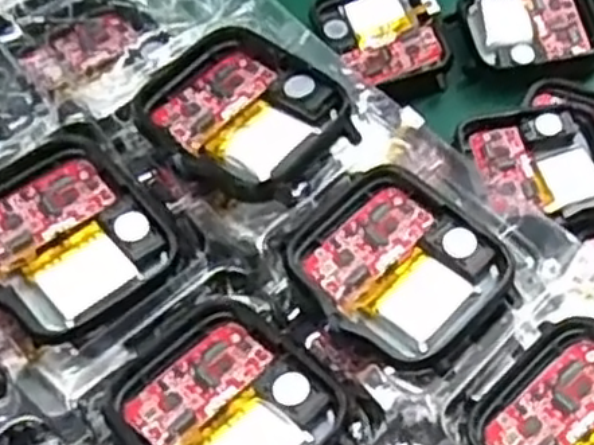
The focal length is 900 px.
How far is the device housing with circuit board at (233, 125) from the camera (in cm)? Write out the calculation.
Opposite edges: (177, 170), (310, 65)
True size ≈ 3.9 cm
Apparent size = √((310 − 177)² + (170 − 65)²) = 169 px
Distance from the camera = focal length × true size ÷ apparent size = 900 × 3.9 ÷ 169 = 20.8 cm
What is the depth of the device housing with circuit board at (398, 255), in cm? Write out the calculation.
Opposite edges: (318, 204), (482, 330)
True size ≈ 4.5 cm
Apparent size = √((482 − 318)² + (330 − 204)²) = 207 px
Distance from the camera = focal length × true size ÷ apparent size = 900 × 4.5 ÷ 207 = 19.6 cm
